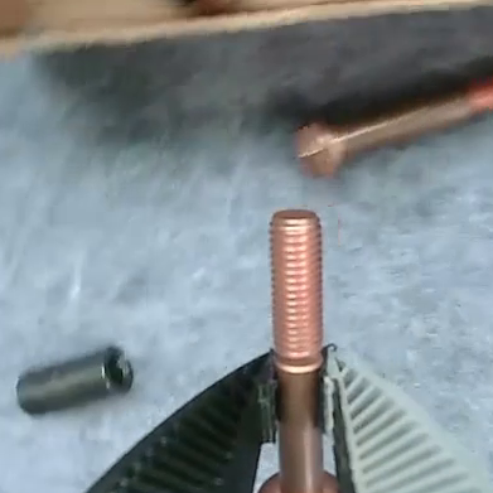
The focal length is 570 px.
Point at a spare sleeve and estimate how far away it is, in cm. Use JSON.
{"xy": [75, 378], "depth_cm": 19.0}
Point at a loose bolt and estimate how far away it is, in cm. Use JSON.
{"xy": [434, 107], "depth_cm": 16.2}
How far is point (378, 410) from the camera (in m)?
0.11
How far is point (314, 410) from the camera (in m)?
0.13
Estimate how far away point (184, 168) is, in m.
0.17
